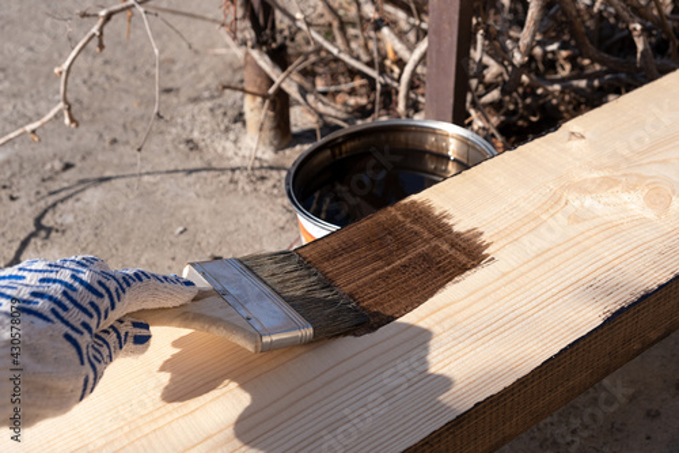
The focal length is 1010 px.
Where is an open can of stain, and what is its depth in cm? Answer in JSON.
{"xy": [375, 169], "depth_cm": 83.3}
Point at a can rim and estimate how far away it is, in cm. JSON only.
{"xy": [372, 127], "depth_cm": 81.7}
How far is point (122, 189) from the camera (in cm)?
108.8
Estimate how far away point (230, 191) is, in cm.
108.4
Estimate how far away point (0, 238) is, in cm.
102.0
